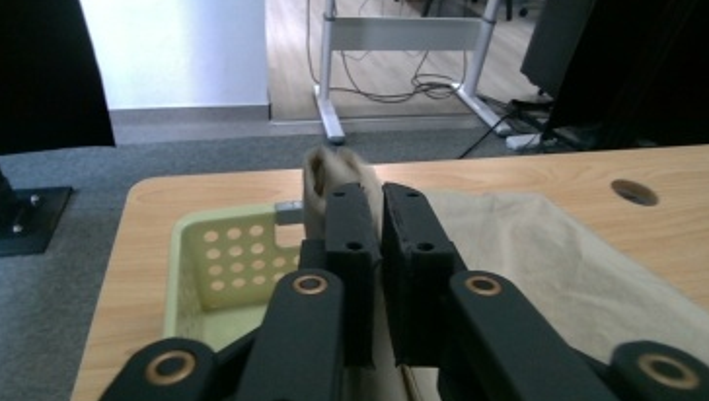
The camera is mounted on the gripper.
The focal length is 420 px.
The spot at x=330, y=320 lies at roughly 61 mm from the camera.
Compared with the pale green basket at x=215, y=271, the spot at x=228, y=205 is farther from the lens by 116 mm.
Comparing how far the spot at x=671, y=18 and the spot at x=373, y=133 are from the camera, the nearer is the spot at x=671, y=18.
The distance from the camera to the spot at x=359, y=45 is 1884 mm.
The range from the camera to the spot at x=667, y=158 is 572 mm.
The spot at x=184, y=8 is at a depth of 1463 mm.
